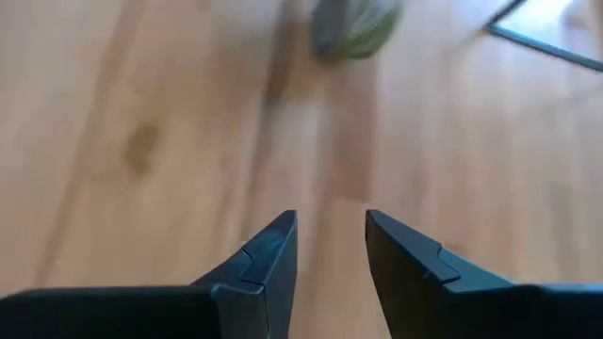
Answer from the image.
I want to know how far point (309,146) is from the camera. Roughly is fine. 21cm.
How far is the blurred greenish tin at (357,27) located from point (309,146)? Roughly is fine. 10cm.
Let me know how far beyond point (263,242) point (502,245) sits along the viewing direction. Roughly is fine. 16cm.
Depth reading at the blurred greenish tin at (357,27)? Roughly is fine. 24cm.
